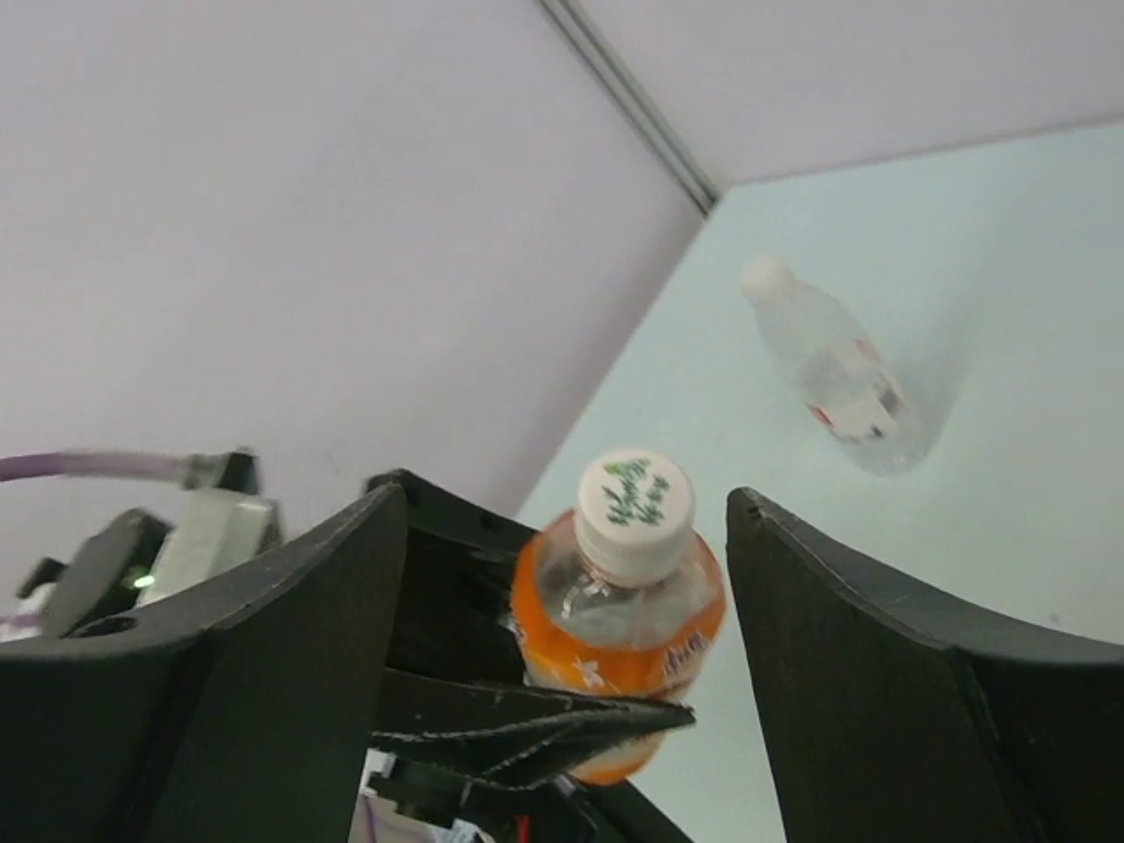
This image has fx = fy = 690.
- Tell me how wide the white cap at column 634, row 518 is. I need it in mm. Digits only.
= 30
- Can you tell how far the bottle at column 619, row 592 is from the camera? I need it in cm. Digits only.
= 19.2
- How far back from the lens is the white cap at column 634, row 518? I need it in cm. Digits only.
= 17.5
